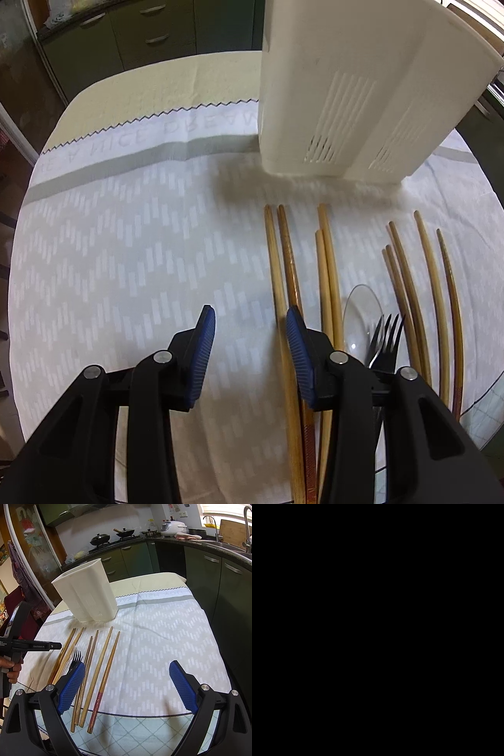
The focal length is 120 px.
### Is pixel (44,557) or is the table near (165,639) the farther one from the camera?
Probably pixel (44,557).

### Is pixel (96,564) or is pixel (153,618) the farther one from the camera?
Probably pixel (153,618).

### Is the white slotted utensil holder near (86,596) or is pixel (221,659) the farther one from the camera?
Probably the white slotted utensil holder near (86,596).

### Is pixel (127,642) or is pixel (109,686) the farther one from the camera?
Probably pixel (127,642).

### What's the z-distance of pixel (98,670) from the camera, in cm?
It's about 22.3 centimeters away.

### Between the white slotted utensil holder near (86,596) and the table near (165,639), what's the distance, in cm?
I get 20.7 centimeters.

